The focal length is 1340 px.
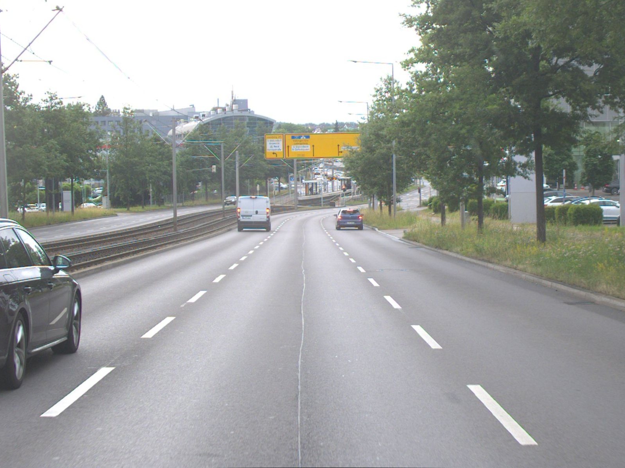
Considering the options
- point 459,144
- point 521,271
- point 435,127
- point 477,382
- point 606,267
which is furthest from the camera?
point 459,144

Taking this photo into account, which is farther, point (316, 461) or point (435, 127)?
point (435, 127)

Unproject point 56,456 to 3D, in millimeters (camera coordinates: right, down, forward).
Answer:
(-1572, 1360, 8242)

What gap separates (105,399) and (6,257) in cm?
170

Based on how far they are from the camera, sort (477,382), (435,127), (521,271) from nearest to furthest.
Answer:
1. (477,382)
2. (521,271)
3. (435,127)

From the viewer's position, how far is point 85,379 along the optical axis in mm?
11862

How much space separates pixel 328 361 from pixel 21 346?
11.7 ft

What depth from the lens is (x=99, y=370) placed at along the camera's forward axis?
1256 centimetres

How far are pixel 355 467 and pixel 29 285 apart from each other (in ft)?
14.8

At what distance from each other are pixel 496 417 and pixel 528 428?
0.47 metres

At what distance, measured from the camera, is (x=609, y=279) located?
2299 cm

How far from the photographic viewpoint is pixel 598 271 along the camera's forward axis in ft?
80.2

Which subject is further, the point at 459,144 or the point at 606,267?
the point at 459,144

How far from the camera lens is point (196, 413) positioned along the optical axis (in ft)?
32.5

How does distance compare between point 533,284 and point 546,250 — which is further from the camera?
point 546,250

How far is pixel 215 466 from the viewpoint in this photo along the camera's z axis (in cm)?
796

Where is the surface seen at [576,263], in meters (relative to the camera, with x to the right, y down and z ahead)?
(5.49, 0.61, 27.78)

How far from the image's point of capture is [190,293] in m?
23.7

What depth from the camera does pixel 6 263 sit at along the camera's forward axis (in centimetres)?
957

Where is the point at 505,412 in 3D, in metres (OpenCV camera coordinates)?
(1.45, 1.34, 10.10)

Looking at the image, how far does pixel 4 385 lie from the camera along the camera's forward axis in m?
10.3

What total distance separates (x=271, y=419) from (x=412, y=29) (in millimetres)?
27767

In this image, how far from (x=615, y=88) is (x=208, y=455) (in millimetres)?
30540
